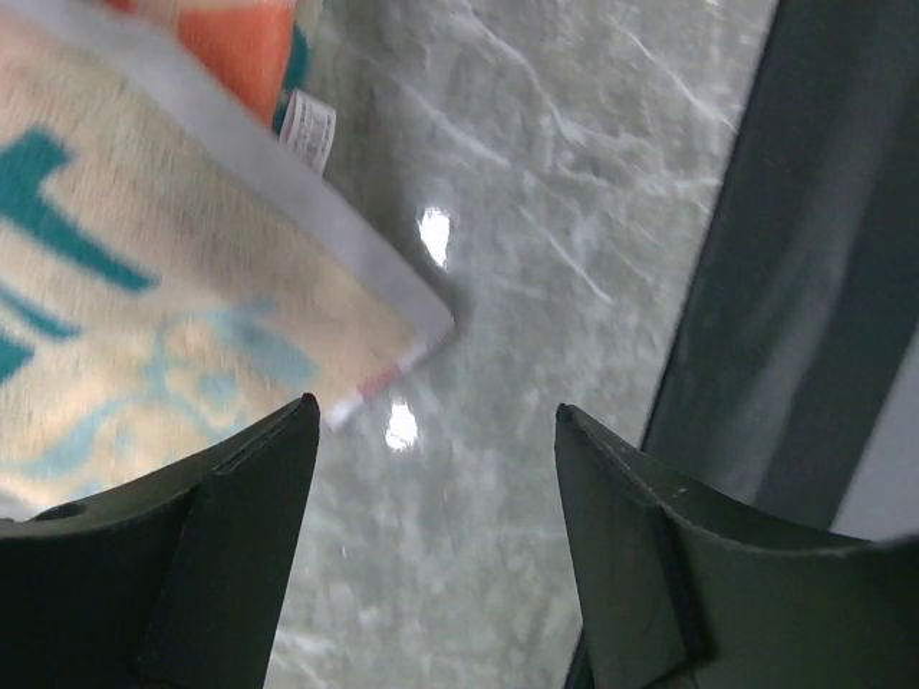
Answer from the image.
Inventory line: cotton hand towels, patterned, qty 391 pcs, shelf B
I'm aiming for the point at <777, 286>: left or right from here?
right
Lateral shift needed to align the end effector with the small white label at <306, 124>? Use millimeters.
left: 39 mm
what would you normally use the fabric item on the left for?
A cloth or towel like that is normally used for drying or wiping things.
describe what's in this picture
A beige cloth with teal patterns and a grey edge lies on a shiny grey marbled surface, with an orange item behind it, a dark strip on the right and two black gripper fingers at the bottom.
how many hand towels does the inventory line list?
391 pcs
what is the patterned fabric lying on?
a grey marbled surface
